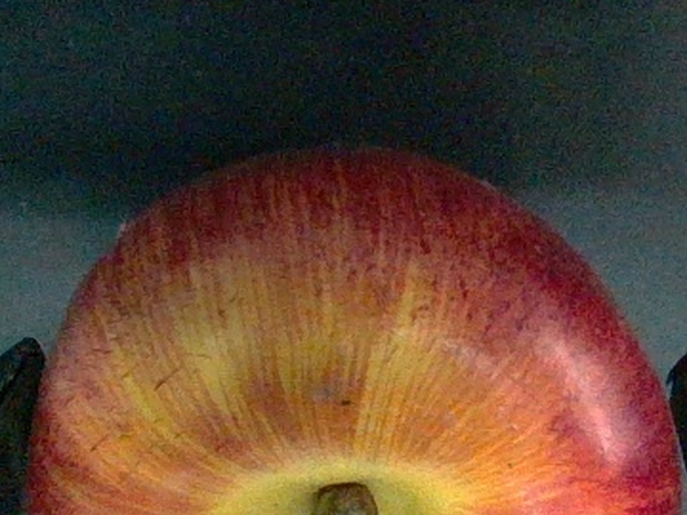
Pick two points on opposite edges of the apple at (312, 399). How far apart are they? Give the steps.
Actual size ≈ 6.8 cm
Edges: (41, 399), (665, 399)
Size in the image = 665 - 41 = 624 px
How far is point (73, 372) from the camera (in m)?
0.079
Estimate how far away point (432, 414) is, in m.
0.073
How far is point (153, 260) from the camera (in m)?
0.078
